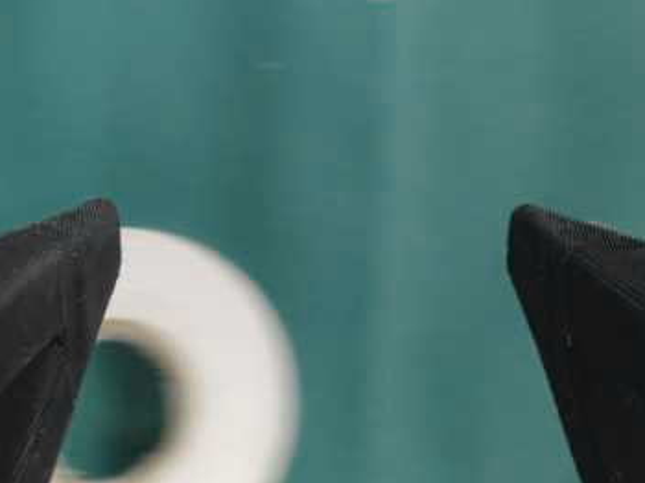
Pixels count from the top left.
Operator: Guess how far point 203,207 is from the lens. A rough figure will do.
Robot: 0.27 m.
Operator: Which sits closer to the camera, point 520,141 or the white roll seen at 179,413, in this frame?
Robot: The white roll seen at 179,413.
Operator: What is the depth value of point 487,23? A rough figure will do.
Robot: 0.29 m.
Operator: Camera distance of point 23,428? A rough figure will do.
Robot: 0.14 m.
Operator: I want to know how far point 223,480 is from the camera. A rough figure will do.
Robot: 0.24 m.
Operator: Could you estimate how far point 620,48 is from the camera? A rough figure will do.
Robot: 0.30 m.
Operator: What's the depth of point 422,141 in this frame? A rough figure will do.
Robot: 0.28 m.
